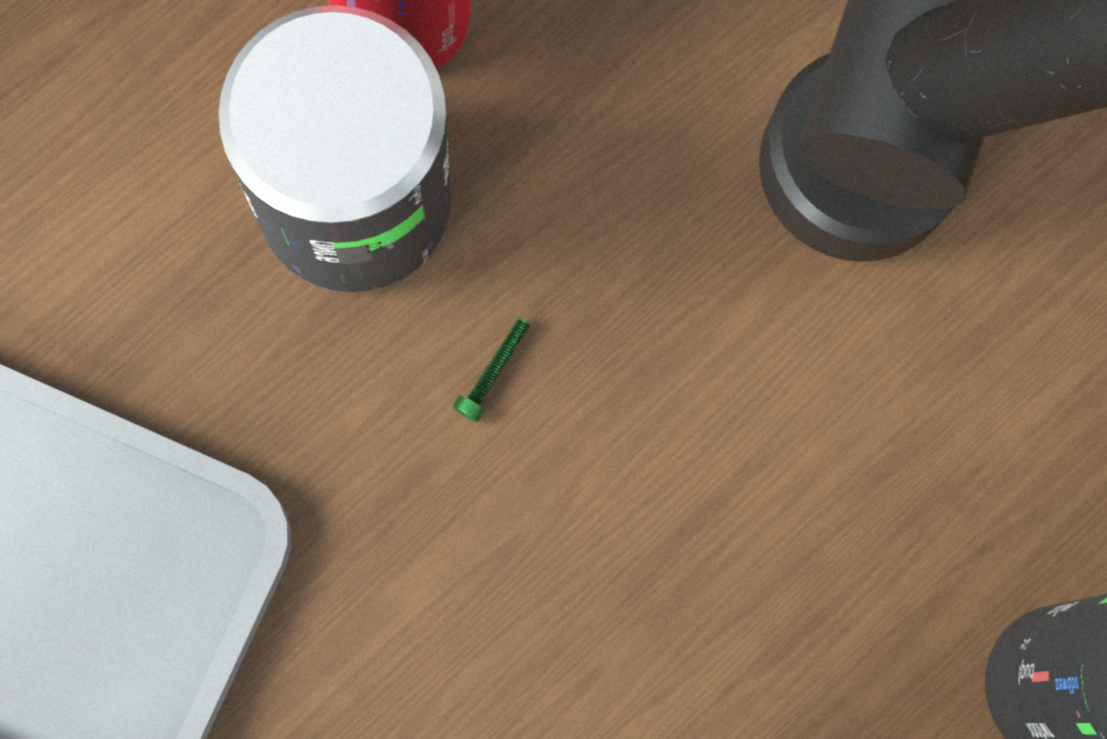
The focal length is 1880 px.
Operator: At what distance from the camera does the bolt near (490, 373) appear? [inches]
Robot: 28 inches
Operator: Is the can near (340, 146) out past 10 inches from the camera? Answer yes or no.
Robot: Yes
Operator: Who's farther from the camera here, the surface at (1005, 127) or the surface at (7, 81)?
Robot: The surface at (7, 81)
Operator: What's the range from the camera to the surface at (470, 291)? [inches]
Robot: 28 inches
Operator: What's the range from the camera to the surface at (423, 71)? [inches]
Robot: 24 inches
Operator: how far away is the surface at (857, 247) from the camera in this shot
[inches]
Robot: 28 inches
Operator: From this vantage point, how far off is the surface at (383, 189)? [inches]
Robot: 24 inches
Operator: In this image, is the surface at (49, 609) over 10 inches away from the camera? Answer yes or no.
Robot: Yes
